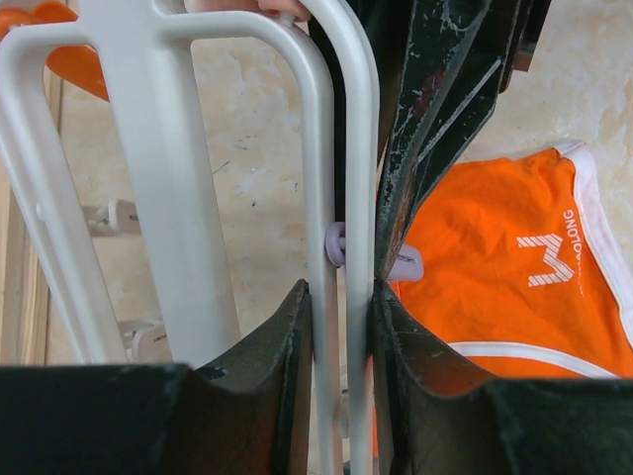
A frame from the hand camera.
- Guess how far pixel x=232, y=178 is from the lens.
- 13 inches
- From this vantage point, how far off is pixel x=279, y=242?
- 12 inches
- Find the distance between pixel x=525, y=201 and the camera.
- 11 inches
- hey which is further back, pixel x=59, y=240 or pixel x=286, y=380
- Pixel x=59, y=240
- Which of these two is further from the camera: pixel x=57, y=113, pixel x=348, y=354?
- Pixel x=57, y=113
